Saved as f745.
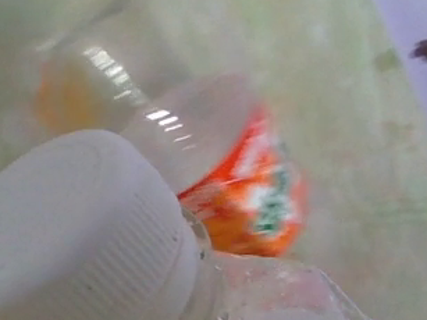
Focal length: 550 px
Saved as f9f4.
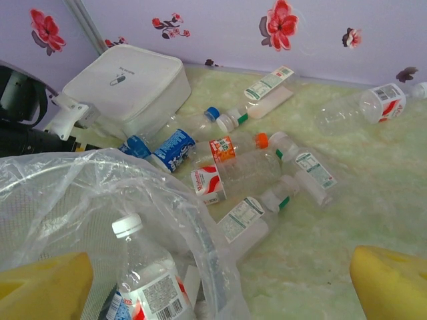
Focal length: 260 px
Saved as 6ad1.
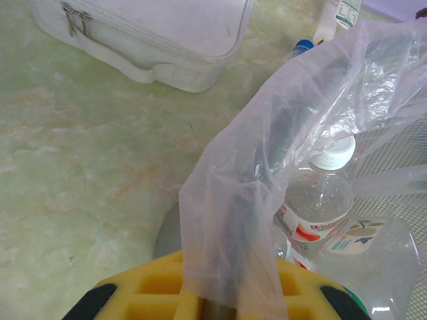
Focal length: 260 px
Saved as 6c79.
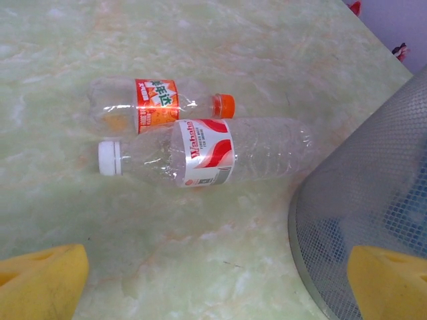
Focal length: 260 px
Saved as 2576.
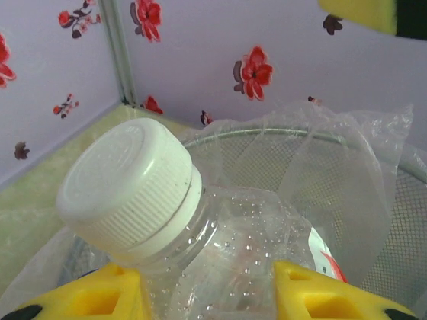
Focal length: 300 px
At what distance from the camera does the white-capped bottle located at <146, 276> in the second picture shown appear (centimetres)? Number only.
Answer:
27.5
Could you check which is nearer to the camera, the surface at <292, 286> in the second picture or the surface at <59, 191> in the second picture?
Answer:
surface at <59, 191> in the second picture
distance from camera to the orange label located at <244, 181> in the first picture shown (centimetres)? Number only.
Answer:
15.3
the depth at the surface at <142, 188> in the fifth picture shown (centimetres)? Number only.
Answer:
6.5
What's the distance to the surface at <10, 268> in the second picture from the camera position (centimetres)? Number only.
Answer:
25.4
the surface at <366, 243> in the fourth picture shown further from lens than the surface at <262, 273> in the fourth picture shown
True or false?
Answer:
False
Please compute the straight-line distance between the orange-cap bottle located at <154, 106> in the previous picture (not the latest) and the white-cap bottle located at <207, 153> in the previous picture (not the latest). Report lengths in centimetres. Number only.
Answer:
7.4
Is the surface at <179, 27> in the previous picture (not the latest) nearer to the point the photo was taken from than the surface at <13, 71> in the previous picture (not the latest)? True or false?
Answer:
False
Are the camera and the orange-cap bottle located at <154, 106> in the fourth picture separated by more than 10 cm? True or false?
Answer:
True
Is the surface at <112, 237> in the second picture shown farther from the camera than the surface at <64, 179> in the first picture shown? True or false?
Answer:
True
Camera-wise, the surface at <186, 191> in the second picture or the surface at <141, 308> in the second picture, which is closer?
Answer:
surface at <186, 191> in the second picture
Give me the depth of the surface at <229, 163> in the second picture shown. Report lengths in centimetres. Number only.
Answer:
46.9
